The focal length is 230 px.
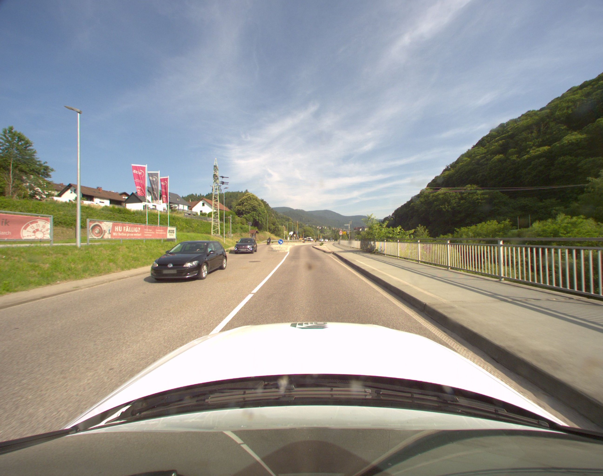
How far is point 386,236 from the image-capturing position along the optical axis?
60.4 ft

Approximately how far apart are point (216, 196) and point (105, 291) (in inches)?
1364

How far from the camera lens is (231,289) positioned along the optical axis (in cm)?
671

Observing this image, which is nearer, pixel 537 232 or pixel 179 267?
pixel 179 267

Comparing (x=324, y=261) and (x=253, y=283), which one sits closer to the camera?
(x=253, y=283)

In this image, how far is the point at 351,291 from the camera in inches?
243

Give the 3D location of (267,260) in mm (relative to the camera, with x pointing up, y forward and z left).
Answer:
(-1588, 15285, 2615)

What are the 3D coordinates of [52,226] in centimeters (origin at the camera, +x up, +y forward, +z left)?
(41, 911, 1024)

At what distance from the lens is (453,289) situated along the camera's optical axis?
5.51 metres

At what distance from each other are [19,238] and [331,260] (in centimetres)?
1430

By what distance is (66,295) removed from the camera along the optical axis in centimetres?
631

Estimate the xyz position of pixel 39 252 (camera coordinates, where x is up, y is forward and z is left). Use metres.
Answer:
(-0.55, 8.14, 9.60)

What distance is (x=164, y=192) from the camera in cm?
2794

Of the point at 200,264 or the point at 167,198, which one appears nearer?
the point at 200,264

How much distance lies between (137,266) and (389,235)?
54.8ft

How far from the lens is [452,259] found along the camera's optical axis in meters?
8.49

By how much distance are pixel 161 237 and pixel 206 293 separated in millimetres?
13271

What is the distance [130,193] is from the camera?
213ft

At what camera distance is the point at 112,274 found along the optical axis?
30.6 ft

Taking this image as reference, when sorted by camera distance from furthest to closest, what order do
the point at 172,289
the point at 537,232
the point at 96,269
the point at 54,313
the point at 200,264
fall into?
the point at 537,232 > the point at 96,269 > the point at 200,264 > the point at 172,289 > the point at 54,313

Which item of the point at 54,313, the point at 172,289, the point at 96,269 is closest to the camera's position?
the point at 54,313

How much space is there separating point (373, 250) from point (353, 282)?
470 inches

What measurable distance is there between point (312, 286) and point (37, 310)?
253 inches
